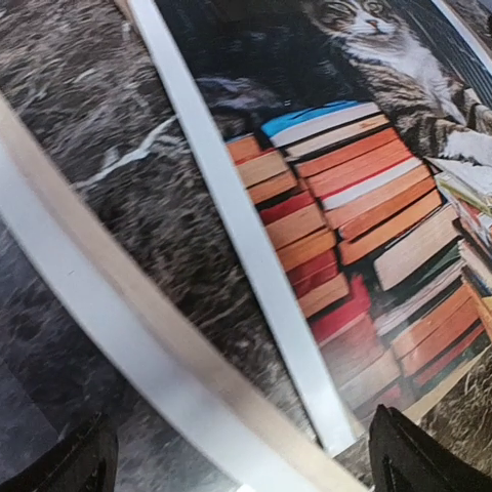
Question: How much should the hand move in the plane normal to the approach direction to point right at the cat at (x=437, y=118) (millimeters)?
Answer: right by 141 mm; up by 86 mm

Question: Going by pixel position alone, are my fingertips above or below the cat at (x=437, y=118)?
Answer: below

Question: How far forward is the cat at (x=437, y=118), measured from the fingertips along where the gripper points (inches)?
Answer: about 6.7 in

